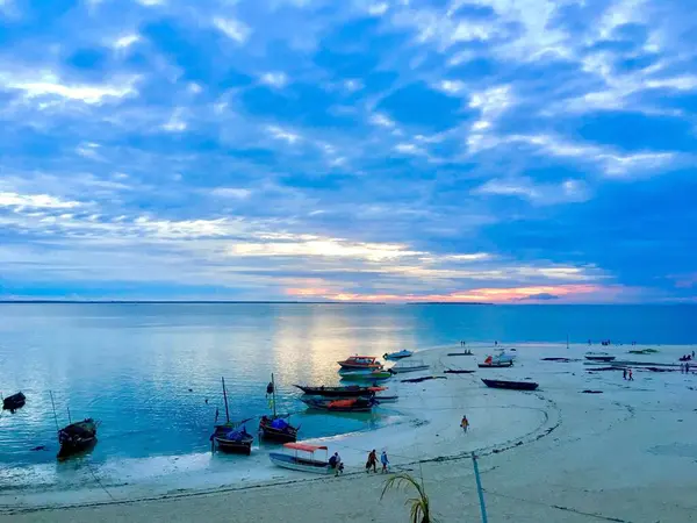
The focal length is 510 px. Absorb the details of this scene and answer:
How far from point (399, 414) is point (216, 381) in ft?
94.3

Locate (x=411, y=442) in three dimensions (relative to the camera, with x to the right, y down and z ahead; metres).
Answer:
(4.42, 12.61, 35.53)

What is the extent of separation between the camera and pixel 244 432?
35219 mm

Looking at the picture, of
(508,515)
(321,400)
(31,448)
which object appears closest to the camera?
(508,515)

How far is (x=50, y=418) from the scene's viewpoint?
46.4 m

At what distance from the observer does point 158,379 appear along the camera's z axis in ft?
220

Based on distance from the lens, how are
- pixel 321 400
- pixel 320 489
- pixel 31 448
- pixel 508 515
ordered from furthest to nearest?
pixel 321 400, pixel 31 448, pixel 320 489, pixel 508 515

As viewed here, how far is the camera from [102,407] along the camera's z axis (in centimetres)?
5153

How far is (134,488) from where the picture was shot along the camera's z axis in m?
27.7

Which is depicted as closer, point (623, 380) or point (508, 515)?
point (508, 515)

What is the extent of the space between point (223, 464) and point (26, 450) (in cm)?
1615

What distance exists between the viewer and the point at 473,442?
34.4 metres

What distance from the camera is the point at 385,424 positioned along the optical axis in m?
42.7

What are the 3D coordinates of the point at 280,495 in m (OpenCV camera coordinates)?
(-3.35, 11.55, 25.11)

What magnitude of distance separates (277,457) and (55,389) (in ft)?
144

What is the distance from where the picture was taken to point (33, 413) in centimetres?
4928

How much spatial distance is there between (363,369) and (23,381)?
45.9 metres

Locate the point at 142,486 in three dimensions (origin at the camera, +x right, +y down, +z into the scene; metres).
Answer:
(-11.41, 12.44, 28.16)

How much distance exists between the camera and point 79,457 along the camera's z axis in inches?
1374

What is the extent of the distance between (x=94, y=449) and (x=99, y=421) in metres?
9.63

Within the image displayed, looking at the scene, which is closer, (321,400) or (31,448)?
(31,448)

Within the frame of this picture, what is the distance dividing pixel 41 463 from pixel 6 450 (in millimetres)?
5639

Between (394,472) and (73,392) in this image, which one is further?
(73,392)
